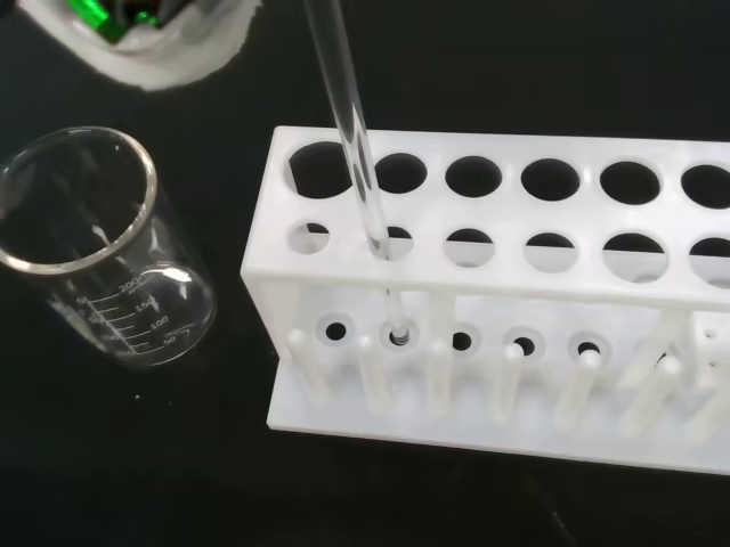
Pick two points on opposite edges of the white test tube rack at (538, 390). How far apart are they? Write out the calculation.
True size ≈ 13.1 cm
Edge pixels: (482, 449), (493, 134)
Apparent size = √((493 - 482)² + (449 - 134)²) = 315 px
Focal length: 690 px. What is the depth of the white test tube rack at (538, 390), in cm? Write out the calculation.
Distance from the camera = focal length · true size / apparent size = 690 · 13.1 / 315 = 28.7 cm
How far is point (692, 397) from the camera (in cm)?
29.7
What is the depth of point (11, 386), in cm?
33.1
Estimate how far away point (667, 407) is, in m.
0.297
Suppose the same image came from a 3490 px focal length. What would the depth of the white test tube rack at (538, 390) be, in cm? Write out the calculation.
Distance from the camera = focal length · true size / apparent size = 3490 · 13.1 / 315 = 145.1 cm
